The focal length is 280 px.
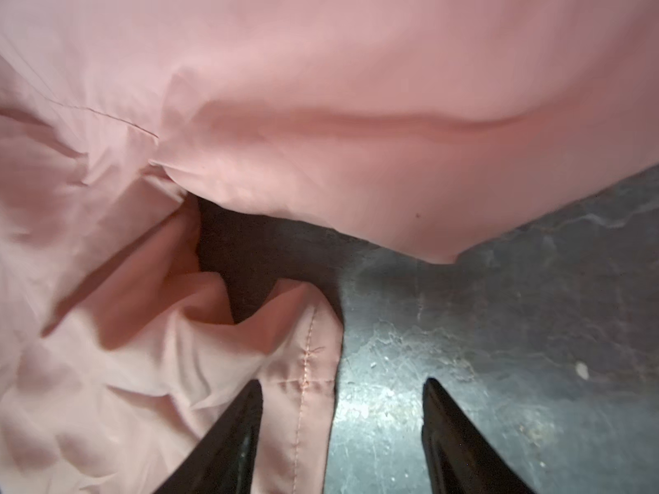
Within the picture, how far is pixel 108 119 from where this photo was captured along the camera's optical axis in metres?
0.187

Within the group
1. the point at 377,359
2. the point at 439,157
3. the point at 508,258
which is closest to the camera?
the point at 439,157

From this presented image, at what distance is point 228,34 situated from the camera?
14.7 centimetres

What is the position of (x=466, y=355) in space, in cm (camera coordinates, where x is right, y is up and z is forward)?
(6.0, -4.5, 12.2)

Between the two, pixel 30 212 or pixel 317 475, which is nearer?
pixel 317 475

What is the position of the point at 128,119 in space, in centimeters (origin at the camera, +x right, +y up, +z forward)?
(-13.1, 7.9, 18.4)

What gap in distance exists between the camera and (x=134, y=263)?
0.421 ft

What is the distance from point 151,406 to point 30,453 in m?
0.120

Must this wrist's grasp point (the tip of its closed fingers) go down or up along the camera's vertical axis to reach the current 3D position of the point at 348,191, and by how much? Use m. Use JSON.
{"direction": "up", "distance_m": 0.068}

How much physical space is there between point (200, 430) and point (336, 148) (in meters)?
0.154

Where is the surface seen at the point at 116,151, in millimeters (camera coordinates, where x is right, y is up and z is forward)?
(-147, 62, 195)

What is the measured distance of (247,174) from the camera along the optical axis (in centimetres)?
11.7

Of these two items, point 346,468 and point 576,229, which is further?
point 346,468

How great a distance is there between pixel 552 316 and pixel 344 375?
95 millimetres

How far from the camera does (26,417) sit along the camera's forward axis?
0.677ft

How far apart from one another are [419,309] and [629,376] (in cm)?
7.7

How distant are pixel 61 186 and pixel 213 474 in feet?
0.770

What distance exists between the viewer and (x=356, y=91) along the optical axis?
0.424 feet

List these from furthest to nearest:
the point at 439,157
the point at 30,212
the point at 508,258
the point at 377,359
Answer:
the point at 30,212 > the point at 377,359 > the point at 508,258 > the point at 439,157

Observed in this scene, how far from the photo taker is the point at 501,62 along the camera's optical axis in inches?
4.04

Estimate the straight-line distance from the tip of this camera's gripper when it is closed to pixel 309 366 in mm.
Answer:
46

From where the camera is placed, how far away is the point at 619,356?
10.2 centimetres

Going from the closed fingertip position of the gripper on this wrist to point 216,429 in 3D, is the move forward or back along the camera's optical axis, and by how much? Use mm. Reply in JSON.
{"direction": "back", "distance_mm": 22}

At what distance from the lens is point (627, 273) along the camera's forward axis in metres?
0.100

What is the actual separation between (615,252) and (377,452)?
5.14 inches

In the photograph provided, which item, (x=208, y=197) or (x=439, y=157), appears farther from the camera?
(x=208, y=197)

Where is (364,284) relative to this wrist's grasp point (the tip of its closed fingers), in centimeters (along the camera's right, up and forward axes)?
(1.6, 3.1, 4.2)
